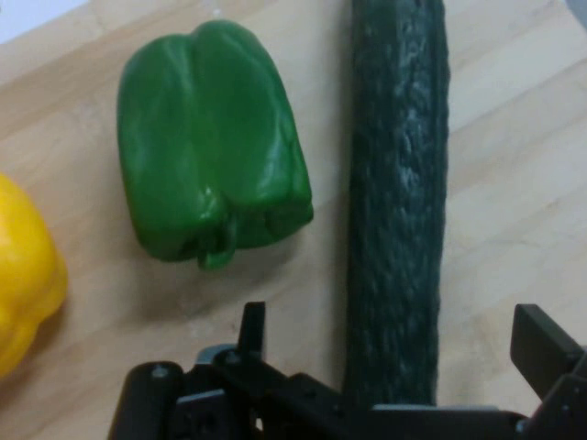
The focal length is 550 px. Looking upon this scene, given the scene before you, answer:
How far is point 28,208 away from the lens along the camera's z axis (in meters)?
0.195

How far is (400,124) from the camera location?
0.213 metres

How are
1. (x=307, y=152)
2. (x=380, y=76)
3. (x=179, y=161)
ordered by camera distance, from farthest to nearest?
(x=307, y=152) → (x=380, y=76) → (x=179, y=161)

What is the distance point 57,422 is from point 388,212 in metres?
0.156

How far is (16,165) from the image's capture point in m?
0.247

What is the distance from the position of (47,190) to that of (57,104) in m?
0.040

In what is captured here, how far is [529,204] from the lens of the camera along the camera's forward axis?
245mm

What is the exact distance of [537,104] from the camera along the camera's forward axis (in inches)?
10.07

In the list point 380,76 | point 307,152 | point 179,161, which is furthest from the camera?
point 307,152

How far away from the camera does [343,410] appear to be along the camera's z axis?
0.348 ft

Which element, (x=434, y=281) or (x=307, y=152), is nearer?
(x=434, y=281)

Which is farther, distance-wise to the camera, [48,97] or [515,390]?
[48,97]

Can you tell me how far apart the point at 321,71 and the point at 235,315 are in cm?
11.9

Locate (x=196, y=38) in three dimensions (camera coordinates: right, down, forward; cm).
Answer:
(-3.5, -6.6, 20.1)

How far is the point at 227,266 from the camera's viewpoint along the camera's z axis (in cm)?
23.9

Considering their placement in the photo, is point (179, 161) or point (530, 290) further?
point (530, 290)

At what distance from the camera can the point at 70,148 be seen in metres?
0.249

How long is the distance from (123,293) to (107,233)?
0.090 feet

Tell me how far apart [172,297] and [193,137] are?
77 mm

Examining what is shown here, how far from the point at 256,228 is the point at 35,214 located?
78mm

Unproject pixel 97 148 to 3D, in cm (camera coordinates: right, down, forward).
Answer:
(-8.8, -3.1, 24.9)

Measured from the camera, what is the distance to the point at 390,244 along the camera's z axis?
206 mm

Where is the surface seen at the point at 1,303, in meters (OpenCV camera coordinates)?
(-0.095, 0.028, 0.182)
